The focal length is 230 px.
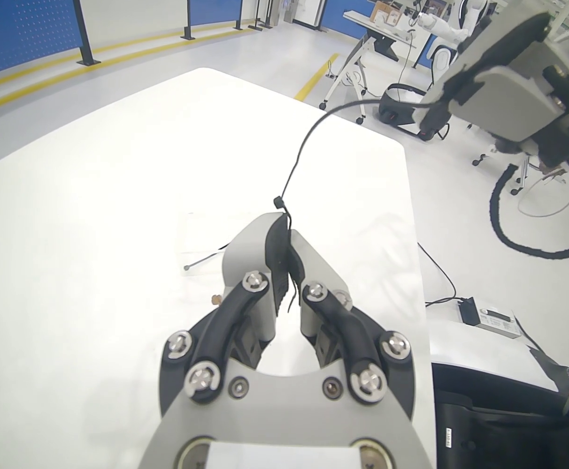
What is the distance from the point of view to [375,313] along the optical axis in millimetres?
265

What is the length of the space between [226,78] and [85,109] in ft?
4.957

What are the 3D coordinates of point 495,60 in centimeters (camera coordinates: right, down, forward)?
(7.5, -6.2, 6.9)

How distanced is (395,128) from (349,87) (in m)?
0.840

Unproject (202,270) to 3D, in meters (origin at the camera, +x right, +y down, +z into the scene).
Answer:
(-0.090, 0.040, 0.247)

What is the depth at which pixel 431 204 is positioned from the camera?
1637 millimetres

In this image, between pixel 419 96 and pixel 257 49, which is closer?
pixel 419 96

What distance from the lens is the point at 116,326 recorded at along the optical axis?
0.642ft

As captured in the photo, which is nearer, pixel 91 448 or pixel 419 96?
pixel 91 448

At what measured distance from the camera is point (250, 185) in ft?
1.145

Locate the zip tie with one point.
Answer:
(294, 164)

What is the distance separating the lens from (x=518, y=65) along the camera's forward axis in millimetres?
68

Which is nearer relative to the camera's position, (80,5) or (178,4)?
(80,5)

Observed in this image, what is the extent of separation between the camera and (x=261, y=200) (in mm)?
335

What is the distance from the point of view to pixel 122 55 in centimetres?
191.0

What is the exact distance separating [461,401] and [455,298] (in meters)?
0.678

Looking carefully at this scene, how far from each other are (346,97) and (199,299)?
2788mm

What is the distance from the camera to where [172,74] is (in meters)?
1.936
